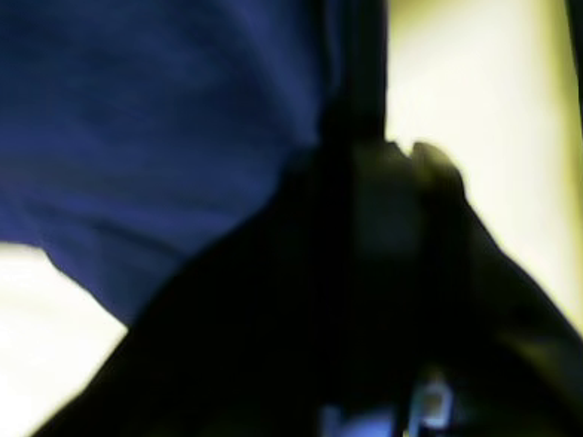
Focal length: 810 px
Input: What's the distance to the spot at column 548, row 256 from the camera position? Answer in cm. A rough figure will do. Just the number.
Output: 22
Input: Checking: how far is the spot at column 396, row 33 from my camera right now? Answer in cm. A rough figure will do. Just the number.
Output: 19
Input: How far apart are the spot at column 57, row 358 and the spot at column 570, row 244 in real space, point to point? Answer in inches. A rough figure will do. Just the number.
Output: 7
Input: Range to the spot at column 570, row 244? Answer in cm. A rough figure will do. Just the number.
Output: 22
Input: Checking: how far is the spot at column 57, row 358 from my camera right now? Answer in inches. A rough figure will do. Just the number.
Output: 11
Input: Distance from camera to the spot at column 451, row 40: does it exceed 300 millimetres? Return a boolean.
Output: false
